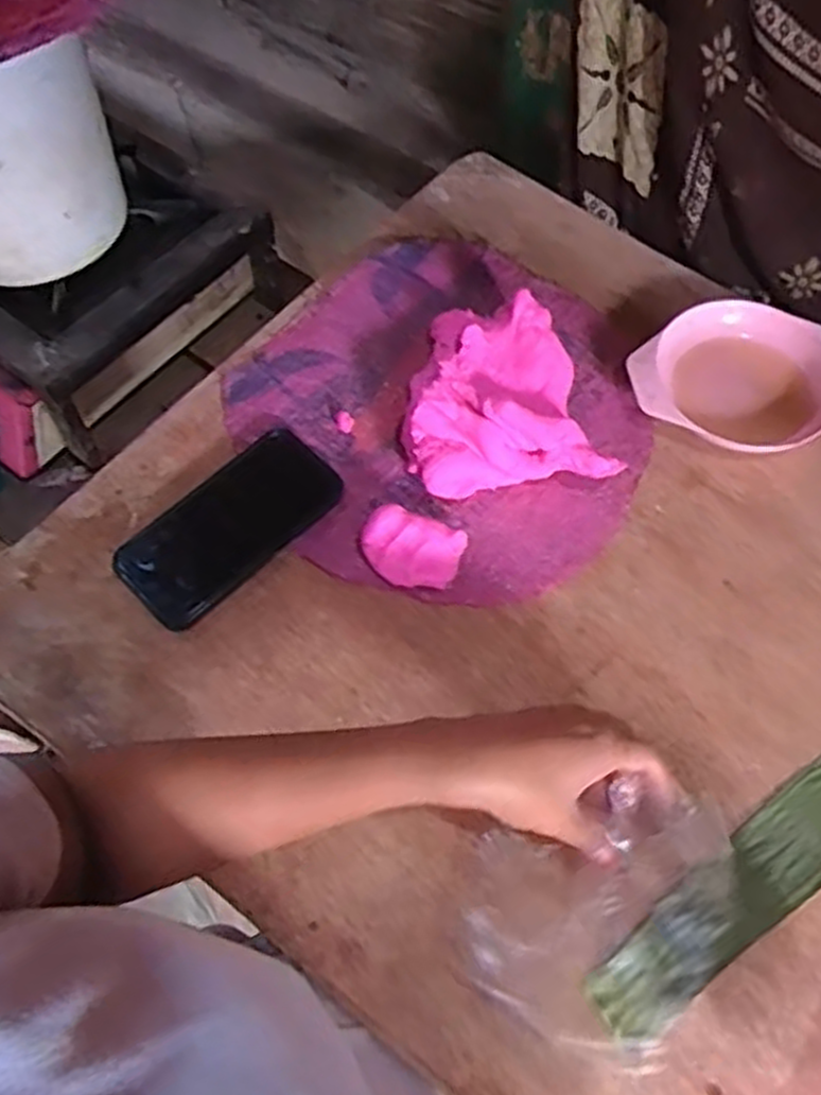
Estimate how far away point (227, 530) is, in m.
0.623
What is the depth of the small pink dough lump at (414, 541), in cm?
60.8
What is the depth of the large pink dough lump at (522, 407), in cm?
66.7
